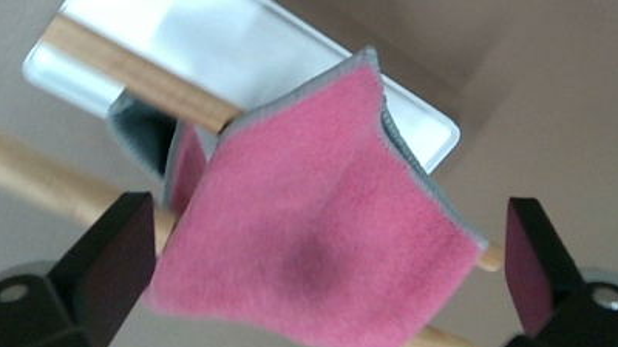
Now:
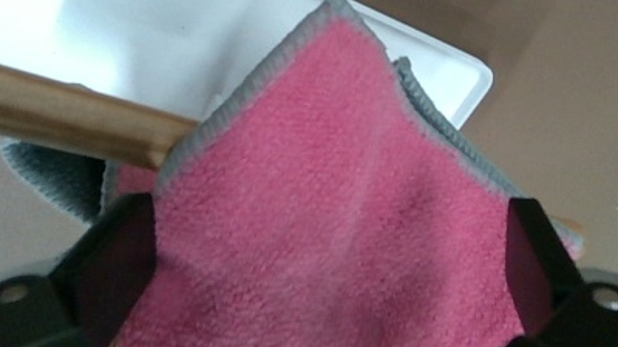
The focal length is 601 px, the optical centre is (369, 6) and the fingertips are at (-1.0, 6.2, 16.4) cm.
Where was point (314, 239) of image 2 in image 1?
[303, 194]
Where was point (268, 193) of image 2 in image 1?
[289, 158]
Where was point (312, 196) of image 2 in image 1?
[312, 169]
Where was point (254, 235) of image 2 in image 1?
[272, 179]
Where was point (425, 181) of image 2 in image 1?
[382, 179]
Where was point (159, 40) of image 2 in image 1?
[216, 63]
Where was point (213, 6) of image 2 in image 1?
[259, 48]
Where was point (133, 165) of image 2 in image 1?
[198, 127]
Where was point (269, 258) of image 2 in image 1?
[274, 195]
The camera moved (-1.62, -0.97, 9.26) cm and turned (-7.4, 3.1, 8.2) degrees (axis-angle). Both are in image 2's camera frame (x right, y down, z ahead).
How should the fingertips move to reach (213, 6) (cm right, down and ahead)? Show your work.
Same point in image 1: (259, 48)
Lens distortion: small
Without the rotation = (259, 48) rotated by (7.4, -3.1, -8.2) degrees = (227, -12)
Parallax in y = -12 - 6 = -18 px
Pixels from centre = -12 - 6 = -18 px
Depth = (focal length * move down - pixels from centre * move ahead) / parallax = (601 * (-0.97) - (-18) * 9.26) / (-18) = (-582.97 - (-166.68)) / (-18) = -416.29 / (-18) = 23.1 cm
Right of the camera = (x - centre x) * depth / focal length = (213 - 369) * 23.1 / 601 = -6.0 cm
Down from the camera = (y - centre y) * depth / focal length = (6 - 6) * 23.1 / 601 = 0.0 cm
From the fingertips = (right, down, depth) - fingertips = (-6.0, 0.0, 23.1) - (-1.0, 6.2, 16.4) = (-5.0, -6.2, 6.7) cm
Between the fingers? no
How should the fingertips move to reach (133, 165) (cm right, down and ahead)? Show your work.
Same point in image 1: (198, 127)
Lens distortion: small
Without the rotation = (198, 127) rotated by (7.4, -3.1, -8.2) degrees = (180, 75)
Parallax in y = 75 - 165 = -90 px
Pixels from centre = 75 - 6 = 69 px
Depth = (focal length * move down - pixels from centre * move ahead) / parallax = (601 * (-0.97) - 69 * 9.26) / (-90) = (-582.97 - 638.94) / (-90) = -1221.91 / (-90) = 13.6 cm
Right of the camera = (x - centre x) * depth / focal length = (133 - 369) * 13.6 / 601 = -5.3 cm
Down from the camera = (y - centre y) * depth / focal length = (165 - 6) * 13.6 / 601 = 3.6 cm
From the fingertips = (right, down, depth) - fingertips = (-5.3, 3.6, 13.6) - (-1.0, 6.2, 16.4) = (-4.3, -2.6, -2.8) cm
Between the fingers? no
